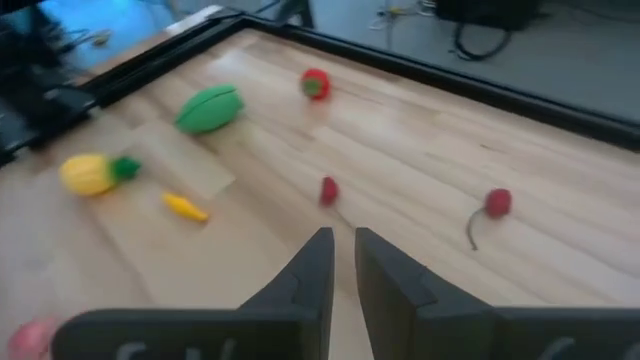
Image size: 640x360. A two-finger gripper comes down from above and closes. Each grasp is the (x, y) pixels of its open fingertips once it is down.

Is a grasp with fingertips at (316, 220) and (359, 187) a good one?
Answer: No

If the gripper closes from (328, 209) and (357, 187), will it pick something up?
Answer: No

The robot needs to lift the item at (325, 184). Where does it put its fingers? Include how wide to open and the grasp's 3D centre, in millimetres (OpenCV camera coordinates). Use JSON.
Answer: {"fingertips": [[312, 191], [348, 197]], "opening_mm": 37, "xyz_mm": [13, 12, 320]}

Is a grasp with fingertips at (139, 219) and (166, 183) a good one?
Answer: No

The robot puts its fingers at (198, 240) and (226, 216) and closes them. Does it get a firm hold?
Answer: No

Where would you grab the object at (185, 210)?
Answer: [[173, 223], [198, 198]]

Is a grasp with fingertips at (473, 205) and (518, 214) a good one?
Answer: Yes

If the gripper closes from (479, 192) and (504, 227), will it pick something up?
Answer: Yes

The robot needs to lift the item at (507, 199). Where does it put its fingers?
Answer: [[471, 199], [521, 217]]

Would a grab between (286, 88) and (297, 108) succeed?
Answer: No

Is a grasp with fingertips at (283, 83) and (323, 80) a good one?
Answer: No

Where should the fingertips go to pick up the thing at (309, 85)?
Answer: [[296, 93], [338, 90]]

